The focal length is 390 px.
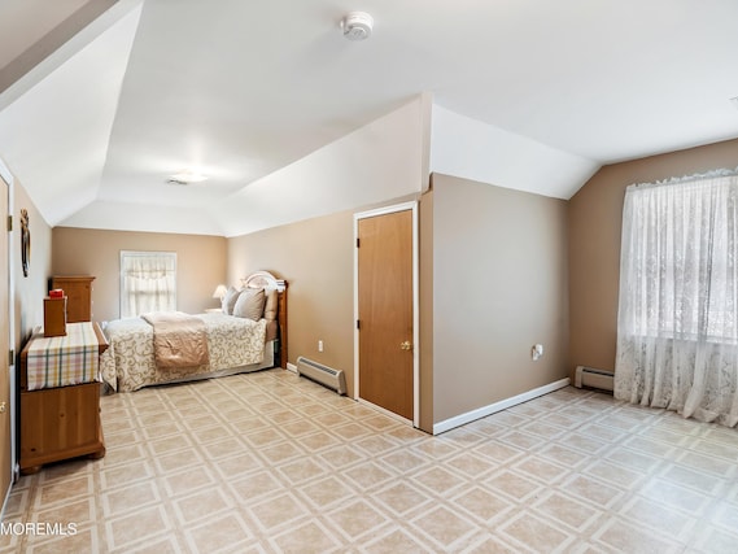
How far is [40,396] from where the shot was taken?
2554 millimetres

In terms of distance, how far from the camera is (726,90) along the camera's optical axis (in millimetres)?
2548

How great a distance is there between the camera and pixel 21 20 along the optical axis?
1430 mm

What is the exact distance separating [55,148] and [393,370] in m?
3.15

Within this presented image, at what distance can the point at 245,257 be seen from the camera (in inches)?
267

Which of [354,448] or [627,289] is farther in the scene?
[627,289]

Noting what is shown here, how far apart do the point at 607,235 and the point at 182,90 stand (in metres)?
4.32

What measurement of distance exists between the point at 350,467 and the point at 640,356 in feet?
10.5

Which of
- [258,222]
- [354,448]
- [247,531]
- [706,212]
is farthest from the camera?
[258,222]

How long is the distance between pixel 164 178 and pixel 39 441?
124 inches

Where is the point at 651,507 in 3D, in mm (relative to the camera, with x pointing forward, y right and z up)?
(2254, 1629, -1333)

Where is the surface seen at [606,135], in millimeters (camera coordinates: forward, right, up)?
(3372, 2048, 1220)

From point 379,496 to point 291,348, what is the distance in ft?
10.4

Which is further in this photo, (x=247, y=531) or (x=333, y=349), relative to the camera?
(x=333, y=349)

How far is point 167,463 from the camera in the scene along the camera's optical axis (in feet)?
8.94

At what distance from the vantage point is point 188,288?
24.0ft

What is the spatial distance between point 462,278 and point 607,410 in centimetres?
201

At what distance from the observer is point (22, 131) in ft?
6.86

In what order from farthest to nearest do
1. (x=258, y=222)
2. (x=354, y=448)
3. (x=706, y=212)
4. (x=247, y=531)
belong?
(x=258, y=222), (x=706, y=212), (x=354, y=448), (x=247, y=531)

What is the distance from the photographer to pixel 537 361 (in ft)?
13.8

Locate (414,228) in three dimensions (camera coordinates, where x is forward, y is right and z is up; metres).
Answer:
(3.36, 0.39, 0.42)

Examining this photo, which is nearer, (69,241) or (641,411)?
(641,411)

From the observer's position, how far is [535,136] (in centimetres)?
339
